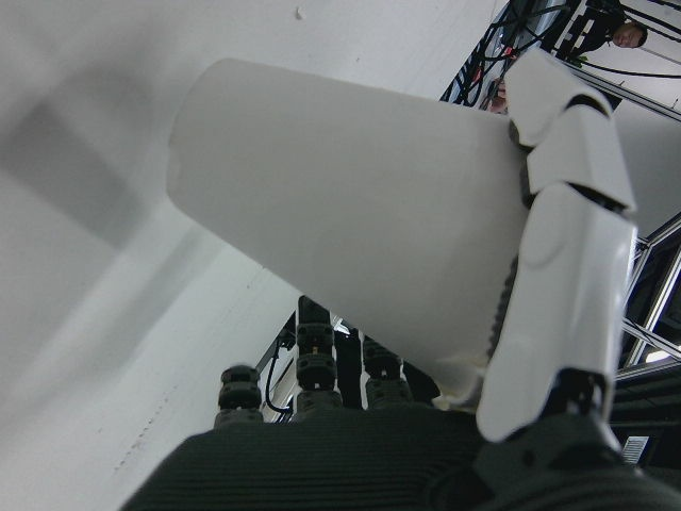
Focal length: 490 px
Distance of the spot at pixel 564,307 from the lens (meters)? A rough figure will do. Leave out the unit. 0.08
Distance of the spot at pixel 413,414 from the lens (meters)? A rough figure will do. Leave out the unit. 0.10
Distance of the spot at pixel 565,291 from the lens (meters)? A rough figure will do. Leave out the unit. 0.08
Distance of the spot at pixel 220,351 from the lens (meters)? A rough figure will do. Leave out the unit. 0.39
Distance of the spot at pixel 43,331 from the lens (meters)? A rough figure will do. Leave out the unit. 0.20
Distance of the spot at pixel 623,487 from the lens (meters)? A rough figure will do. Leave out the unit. 0.07
